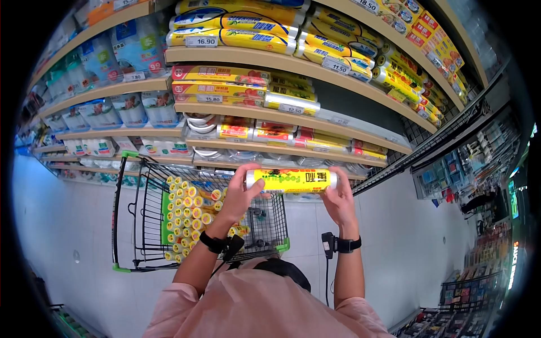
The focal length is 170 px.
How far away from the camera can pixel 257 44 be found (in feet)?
1.161

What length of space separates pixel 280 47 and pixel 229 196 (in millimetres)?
401

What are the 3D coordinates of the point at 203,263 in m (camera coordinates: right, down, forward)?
(-0.167, 0.196, 0.333)

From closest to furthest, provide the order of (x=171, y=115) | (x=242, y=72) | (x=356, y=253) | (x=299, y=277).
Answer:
1. (x=356, y=253)
2. (x=242, y=72)
3. (x=299, y=277)
4. (x=171, y=115)

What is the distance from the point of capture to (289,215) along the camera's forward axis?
1628mm

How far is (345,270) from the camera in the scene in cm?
37.5

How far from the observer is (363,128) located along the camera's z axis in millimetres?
685

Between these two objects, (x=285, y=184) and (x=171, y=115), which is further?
(x=171, y=115)

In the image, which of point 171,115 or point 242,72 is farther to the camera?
point 171,115

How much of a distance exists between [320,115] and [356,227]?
0.434m

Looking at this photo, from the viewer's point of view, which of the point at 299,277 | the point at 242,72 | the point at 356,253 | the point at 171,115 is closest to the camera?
the point at 356,253

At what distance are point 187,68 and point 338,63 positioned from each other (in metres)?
0.456

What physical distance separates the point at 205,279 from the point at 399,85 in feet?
2.711

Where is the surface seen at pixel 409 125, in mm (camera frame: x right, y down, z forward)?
(839, -330, 843)

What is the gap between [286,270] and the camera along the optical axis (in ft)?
1.787

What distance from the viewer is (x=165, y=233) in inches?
27.00

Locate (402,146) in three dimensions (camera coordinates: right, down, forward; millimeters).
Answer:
(685, -169, 772)

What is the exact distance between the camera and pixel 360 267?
1.222 feet

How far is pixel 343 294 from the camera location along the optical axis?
359 millimetres

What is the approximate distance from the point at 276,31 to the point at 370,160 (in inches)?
36.06

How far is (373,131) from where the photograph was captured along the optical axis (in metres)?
0.707

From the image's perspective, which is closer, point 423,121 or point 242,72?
point 242,72

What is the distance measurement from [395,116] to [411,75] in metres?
0.570
